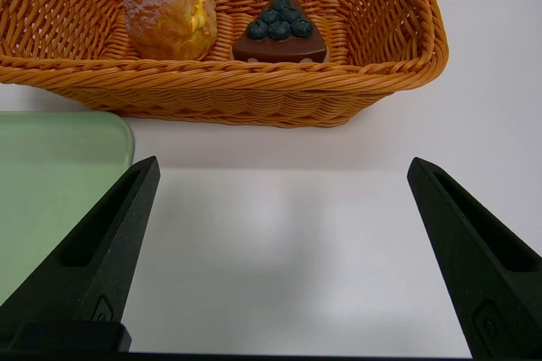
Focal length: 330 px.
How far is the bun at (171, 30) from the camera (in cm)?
26.1
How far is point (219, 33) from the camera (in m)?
0.31
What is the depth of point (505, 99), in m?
0.29
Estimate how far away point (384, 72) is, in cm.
18.7
